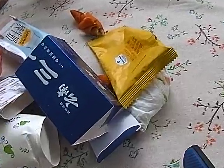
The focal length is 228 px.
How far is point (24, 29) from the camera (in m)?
0.33
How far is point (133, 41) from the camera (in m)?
0.27
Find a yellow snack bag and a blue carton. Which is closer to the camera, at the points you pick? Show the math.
Yellow snack bag: at (131, 63), depth ≈ 25.2 cm
Blue carton: at (64, 90), depth ≈ 21.8 cm
Compare the depths: 21.8 < 25.2
Closer to the camera: blue carton
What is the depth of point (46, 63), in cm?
22.9
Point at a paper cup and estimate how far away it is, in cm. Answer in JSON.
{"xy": [15, 144], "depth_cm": 20.4}
